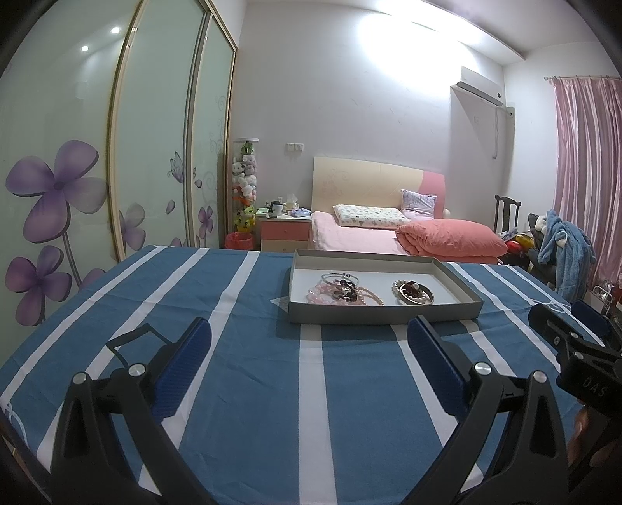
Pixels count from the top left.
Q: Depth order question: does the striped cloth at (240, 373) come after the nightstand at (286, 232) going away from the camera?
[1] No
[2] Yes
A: [1] No
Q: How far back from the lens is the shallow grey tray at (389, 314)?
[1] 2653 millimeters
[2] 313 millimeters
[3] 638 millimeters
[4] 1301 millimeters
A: [2] 313 millimeters
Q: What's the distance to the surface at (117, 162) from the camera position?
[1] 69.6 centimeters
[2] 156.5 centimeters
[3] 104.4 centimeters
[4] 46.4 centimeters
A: [1] 69.6 centimeters
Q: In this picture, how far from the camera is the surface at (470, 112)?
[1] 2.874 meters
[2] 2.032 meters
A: [2] 2.032 meters
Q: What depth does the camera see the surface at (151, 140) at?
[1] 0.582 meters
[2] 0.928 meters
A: [2] 0.928 meters
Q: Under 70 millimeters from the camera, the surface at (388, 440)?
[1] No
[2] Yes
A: [1] No
